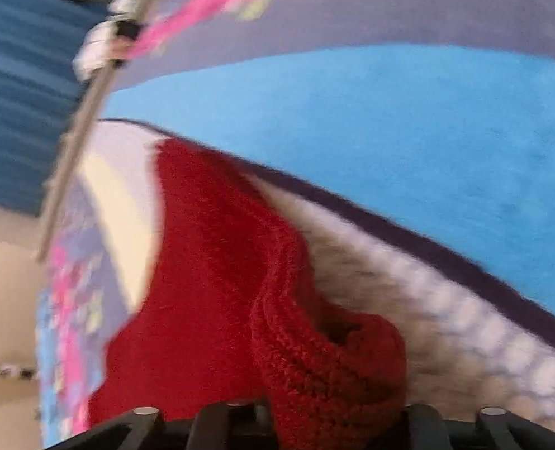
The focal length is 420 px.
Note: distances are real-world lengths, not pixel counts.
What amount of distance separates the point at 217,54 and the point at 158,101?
22.7 cm

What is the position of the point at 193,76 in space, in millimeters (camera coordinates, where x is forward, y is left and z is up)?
(594, 128, 225)

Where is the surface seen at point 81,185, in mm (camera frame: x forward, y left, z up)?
(1250, 632, 145)

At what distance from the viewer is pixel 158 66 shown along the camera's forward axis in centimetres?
87.1

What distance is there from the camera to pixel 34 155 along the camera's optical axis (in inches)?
91.91

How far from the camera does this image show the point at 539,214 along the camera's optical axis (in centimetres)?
13.6

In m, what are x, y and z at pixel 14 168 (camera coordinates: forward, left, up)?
(2.289, 1.683, 0.420)

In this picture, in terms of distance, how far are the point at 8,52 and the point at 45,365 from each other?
81.42 inches

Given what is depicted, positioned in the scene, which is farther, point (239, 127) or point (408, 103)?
point (239, 127)

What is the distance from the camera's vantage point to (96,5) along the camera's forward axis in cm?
217.0

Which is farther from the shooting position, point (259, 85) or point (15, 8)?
point (15, 8)

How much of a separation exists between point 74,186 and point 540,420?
1620 mm

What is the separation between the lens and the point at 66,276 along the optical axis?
101.4 cm

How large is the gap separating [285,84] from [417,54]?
5.33 inches

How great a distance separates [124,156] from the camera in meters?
0.80

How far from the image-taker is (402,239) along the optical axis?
0.18 m

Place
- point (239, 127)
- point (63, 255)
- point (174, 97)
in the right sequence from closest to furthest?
point (239, 127) → point (174, 97) → point (63, 255)

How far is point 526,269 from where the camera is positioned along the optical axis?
0.13 metres

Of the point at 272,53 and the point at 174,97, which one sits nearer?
the point at 272,53

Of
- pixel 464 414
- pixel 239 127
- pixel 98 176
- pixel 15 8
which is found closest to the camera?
pixel 464 414

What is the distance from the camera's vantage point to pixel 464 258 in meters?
0.16

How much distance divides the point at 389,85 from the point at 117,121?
1.00 meters

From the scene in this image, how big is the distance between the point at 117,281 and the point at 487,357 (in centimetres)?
52.8
